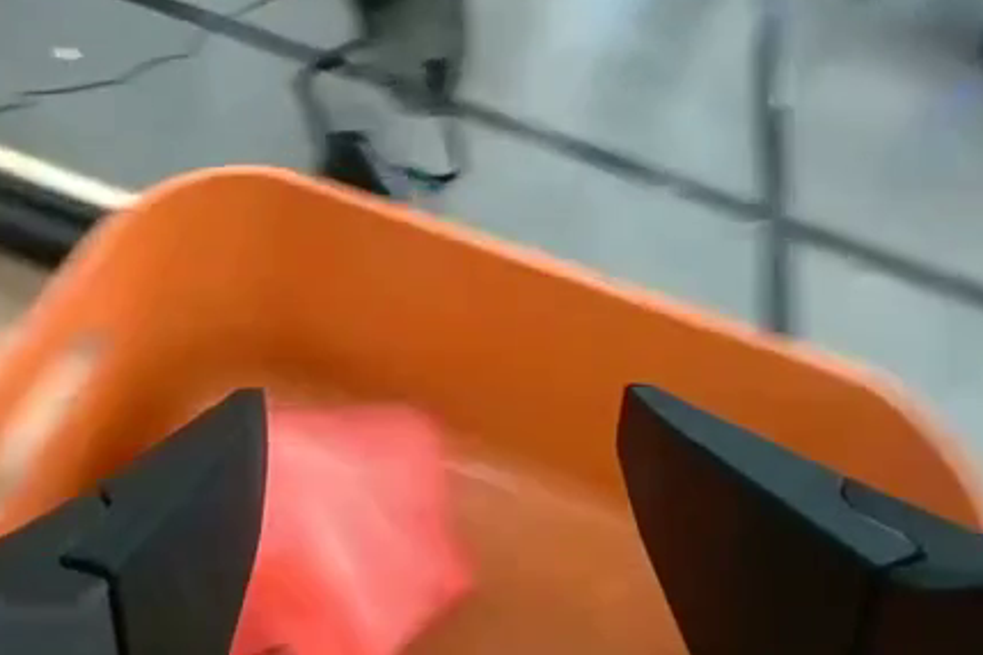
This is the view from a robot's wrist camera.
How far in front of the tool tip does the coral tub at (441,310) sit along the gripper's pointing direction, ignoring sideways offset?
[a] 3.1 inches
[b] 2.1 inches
a

